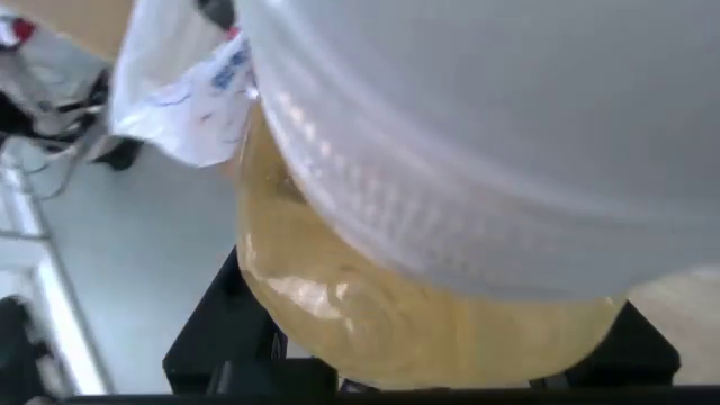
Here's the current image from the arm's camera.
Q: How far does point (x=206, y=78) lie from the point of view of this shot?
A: 466 mm
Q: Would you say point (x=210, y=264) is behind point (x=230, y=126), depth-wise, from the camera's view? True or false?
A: true
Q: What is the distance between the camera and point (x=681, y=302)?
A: 236 mm
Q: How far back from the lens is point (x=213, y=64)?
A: 472 mm
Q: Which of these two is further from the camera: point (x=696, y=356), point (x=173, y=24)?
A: point (x=173, y=24)
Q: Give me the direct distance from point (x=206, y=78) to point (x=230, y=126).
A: 68 mm
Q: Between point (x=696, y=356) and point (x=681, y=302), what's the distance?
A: 32 mm
